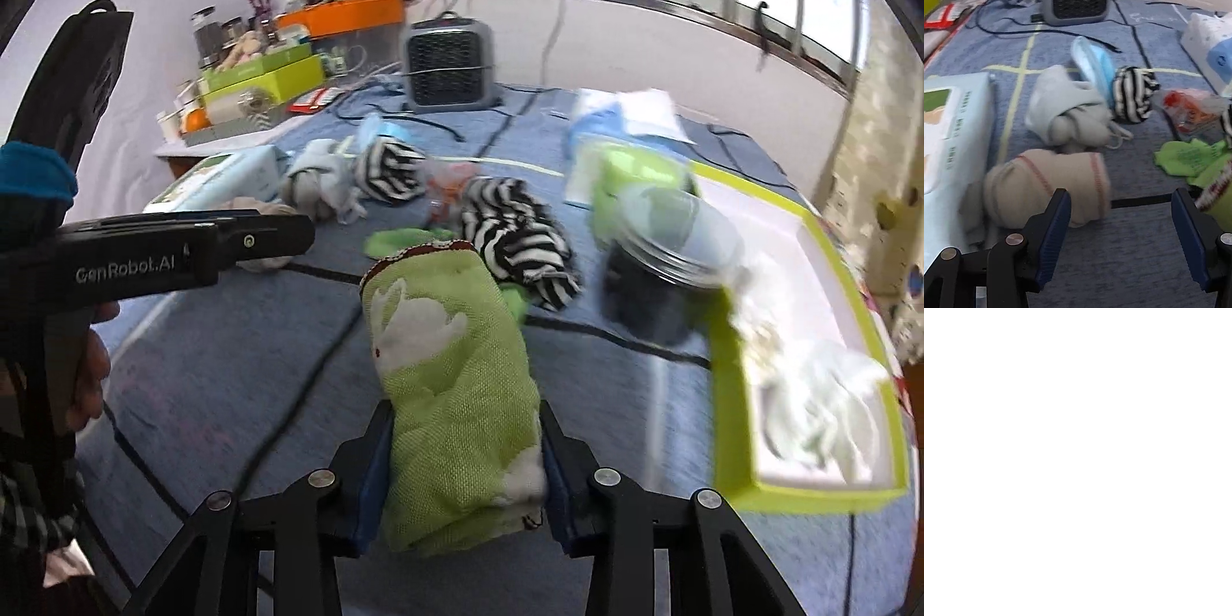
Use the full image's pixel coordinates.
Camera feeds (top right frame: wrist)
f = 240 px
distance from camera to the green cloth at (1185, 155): 0.186 m
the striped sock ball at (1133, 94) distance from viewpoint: 0.181 m
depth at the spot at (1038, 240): 0.083 m
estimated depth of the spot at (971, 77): 0.176 m
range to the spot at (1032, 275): 0.070 m
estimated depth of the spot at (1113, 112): 0.199 m
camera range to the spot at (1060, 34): 0.317 m
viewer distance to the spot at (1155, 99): 0.239 m
